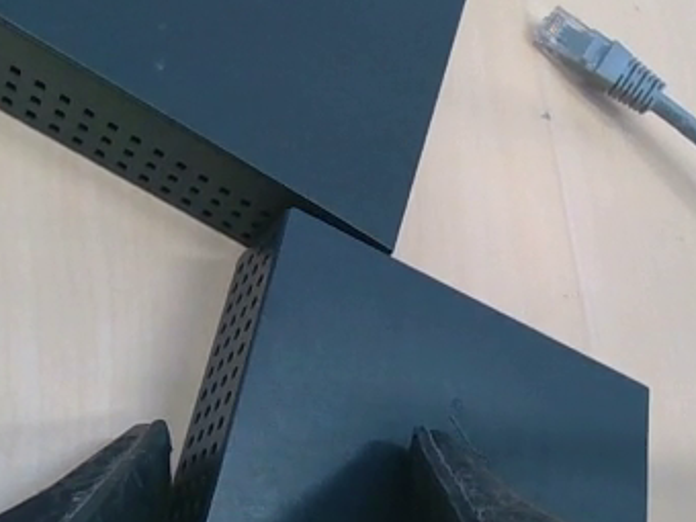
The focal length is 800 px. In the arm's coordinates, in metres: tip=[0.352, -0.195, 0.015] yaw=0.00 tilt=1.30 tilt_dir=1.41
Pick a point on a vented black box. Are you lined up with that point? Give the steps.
Vented black box: pixel (228, 29)
Going straight down, the gripper lands at: (291, 446)
Offset right in the picture: about -0.022 m
Offset up in the picture: about 0.076 m
Picture right, in the arm's axes = (cos(yaw), sin(yaw)) = (cos(0.00), sin(0.00)) = (1.000, 0.000)
Picture up, in the arm's axes = (-sin(yaw), cos(yaw)) = (0.000, 1.000)
Move = offset right * picture right + offset up * picture up = -0.022 * (1.000, 0.000) + 0.076 * (0.000, 1.000) = (-0.022, 0.076) m
Target = tip + move = (0.352, -0.195) + (-0.022, 0.076) = (0.330, -0.119) m
Distance to move = sqrt((-0.022)^2 + 0.076^2) = 0.079 m
Lined up (within 0.02 m)? 0.079 >= 0.02, so no
